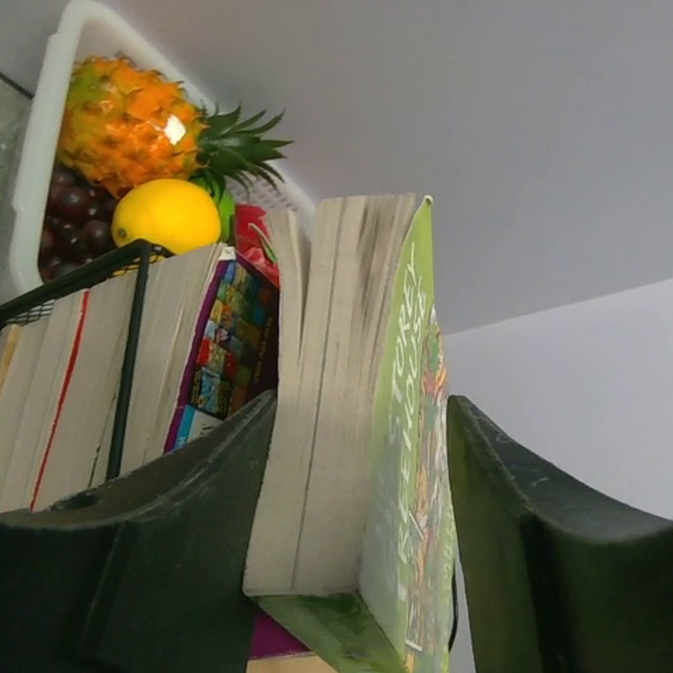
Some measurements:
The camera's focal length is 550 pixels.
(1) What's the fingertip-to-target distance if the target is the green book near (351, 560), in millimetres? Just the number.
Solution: 45
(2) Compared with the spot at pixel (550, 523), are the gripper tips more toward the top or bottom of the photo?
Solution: top
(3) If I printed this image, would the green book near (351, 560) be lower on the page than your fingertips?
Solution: yes
